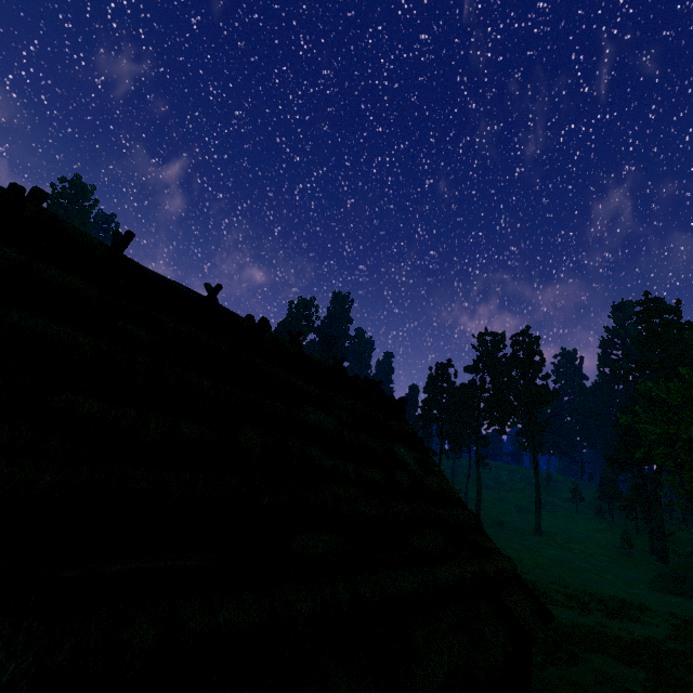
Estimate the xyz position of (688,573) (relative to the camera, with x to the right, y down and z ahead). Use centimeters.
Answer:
(3210, 2132, 3256)

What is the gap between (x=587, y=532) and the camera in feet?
206

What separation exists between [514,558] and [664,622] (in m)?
14.9

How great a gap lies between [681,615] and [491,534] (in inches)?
1026

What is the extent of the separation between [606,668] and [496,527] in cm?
5400

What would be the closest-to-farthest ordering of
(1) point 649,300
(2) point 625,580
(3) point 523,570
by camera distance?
(3) point 523,570, (2) point 625,580, (1) point 649,300

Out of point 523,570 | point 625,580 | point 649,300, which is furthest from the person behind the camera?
point 649,300

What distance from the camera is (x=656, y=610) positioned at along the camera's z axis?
25.5 m

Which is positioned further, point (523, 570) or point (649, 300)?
point (649, 300)

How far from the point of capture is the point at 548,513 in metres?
74.6

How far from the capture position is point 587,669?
1141 cm

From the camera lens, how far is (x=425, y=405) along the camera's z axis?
7375 cm

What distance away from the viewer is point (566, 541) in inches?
2140

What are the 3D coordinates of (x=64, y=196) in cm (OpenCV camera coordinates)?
(-6421, -3414, 7888)

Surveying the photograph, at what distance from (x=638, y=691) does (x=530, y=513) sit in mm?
75787

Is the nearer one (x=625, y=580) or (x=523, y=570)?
(x=523, y=570)

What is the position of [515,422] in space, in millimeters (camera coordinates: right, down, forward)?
(32492, 14637, 66438)

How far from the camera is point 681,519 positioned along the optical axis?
247 feet

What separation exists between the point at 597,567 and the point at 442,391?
121ft

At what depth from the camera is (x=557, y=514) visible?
7394 cm

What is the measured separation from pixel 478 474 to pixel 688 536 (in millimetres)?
38915

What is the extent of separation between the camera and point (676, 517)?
7700 centimetres
